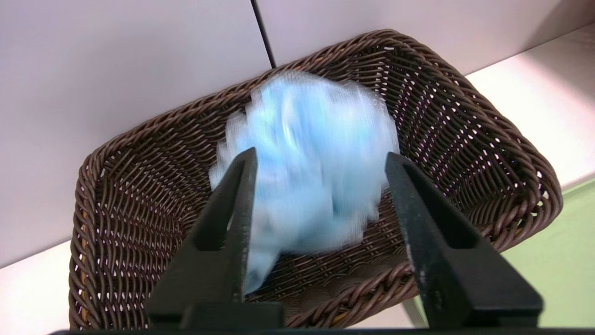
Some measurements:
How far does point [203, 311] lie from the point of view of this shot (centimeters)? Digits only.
6.3
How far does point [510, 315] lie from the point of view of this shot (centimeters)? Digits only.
6.7
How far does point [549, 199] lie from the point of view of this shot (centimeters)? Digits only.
16.7
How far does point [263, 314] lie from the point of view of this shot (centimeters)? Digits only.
6.3
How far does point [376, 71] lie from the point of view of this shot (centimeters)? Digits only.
27.7
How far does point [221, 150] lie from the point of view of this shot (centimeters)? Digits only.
27.8
